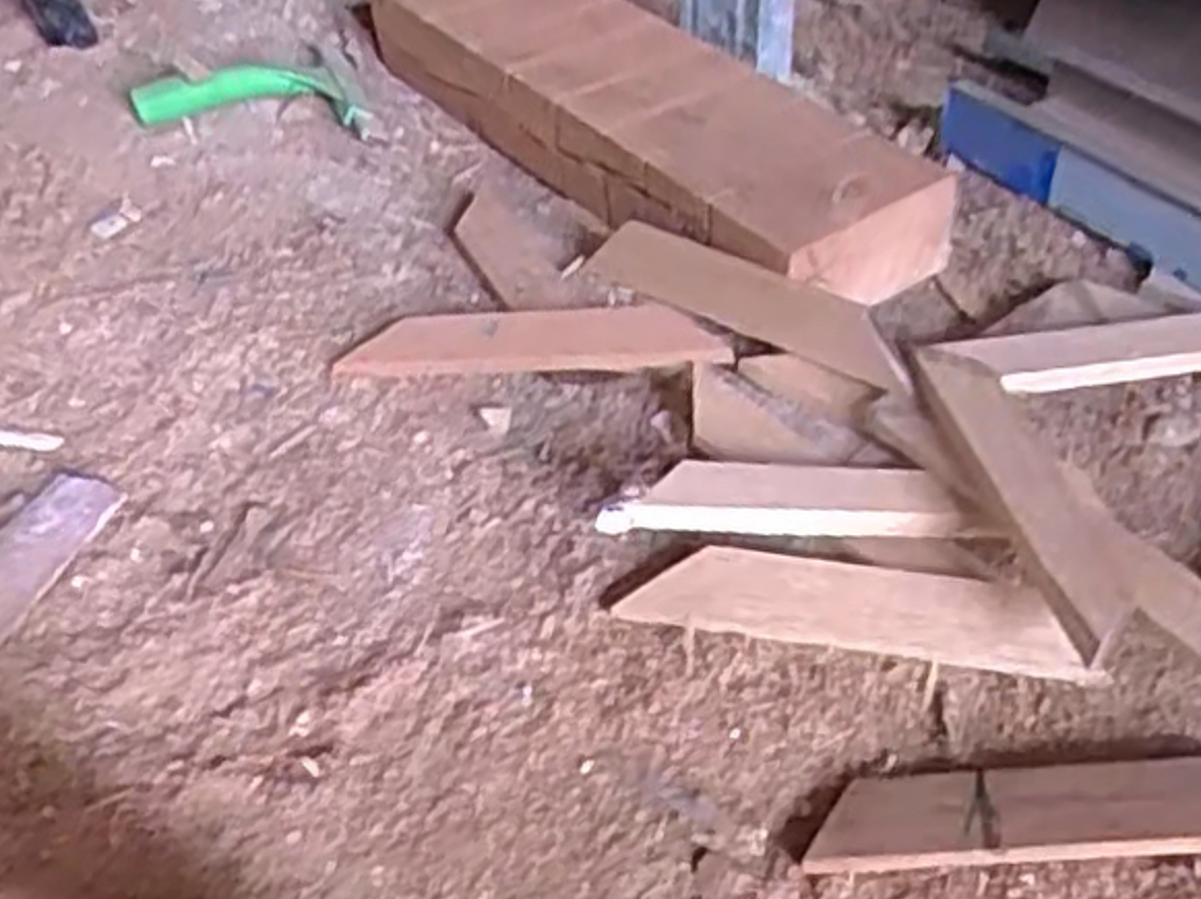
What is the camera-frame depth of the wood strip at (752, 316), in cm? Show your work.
Opposite edges: (592, 255), (909, 379)
Physical size across the view ≈ 17.9 cm
Size in the image = sqrt((909 - 592)^2 + (379 - 255)^2) = 340 px
Focal length ≈ 1290 px
Distance = focal length * physical size / size in the image = 1290 * 17.9 / 340 = 67.9 cm
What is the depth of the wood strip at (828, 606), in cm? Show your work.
Opposite edges: (610, 606), (1105, 676)
Physical size across the view ≈ 20.6 cm
Size in the image = sqrt((1105 - 610)^2 + (676 - 606)^2) = 500 px
Distance = focal length * physical size / size in the image = 1290 * 20.6 / 500 = 53.1 cm
